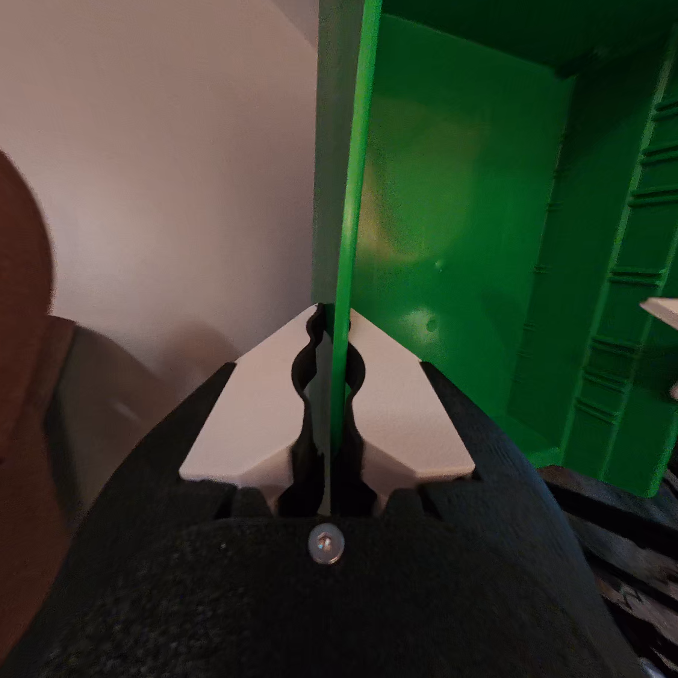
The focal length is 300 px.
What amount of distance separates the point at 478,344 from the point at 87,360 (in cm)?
28.1

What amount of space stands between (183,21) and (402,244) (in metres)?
0.26

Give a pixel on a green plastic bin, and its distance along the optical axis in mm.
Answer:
(460,206), 204 mm

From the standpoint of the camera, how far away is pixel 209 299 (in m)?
0.23

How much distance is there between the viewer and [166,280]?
0.726 feet

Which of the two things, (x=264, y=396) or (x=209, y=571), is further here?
(x=264, y=396)

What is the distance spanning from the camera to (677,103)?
0.17m

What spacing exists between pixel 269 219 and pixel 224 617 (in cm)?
25.4

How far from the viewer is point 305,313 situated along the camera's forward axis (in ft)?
0.39

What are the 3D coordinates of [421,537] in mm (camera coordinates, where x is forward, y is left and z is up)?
(52, -14, -33)

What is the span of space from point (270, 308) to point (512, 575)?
8.81 inches

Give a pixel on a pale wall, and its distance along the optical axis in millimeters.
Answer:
[167, 167], 226 millimeters

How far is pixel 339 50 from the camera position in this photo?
0.10m

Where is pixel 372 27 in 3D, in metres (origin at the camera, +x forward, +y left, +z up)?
(0.082, -0.009, 0.086)

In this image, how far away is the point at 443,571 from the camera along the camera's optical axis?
0.157 feet

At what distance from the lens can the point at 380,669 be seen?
1.54 inches

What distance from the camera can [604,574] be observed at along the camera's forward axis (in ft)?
5.39

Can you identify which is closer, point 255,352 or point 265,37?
point 255,352

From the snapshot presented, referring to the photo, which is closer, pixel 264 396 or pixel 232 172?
pixel 264 396
